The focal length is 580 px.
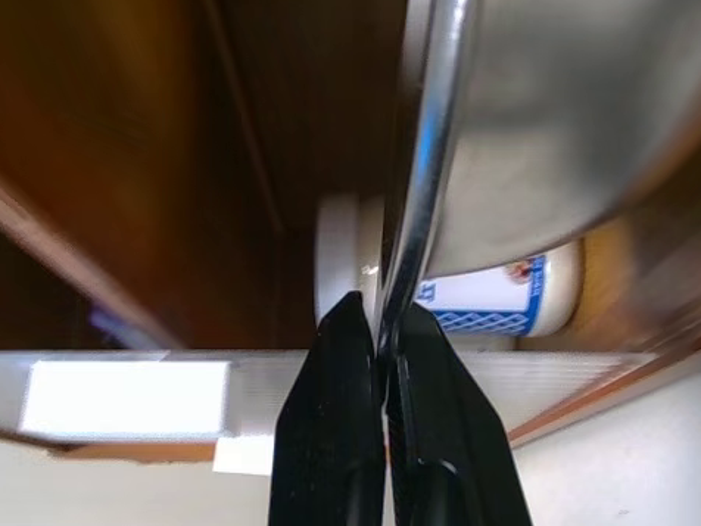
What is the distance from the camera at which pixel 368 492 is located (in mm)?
71

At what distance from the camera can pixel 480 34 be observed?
7.4cm

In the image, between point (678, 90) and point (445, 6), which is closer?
point (445, 6)

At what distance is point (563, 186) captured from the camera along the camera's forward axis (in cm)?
10.1

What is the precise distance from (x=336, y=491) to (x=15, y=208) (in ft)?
0.33

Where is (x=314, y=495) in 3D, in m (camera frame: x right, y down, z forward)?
(-0.004, 0.027, 0.066)

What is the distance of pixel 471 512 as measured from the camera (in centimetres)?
6.6

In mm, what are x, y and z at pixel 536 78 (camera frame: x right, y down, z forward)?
(26, -26, 83)

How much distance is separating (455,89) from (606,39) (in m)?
0.03

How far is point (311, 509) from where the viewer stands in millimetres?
65

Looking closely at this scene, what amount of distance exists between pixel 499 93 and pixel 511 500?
0.179ft

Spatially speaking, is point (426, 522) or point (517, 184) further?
point (517, 184)

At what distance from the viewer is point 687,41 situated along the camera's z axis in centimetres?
8.1

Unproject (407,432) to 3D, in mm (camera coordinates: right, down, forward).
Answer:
(7, 22, 75)

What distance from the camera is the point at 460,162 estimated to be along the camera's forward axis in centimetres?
9.3

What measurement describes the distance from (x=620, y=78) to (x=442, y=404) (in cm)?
5.3

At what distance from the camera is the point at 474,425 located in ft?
0.25

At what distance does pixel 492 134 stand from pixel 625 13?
0.076ft

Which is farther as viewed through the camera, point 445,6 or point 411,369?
point 411,369

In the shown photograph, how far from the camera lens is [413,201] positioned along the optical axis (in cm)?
7.7

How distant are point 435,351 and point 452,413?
1.4cm
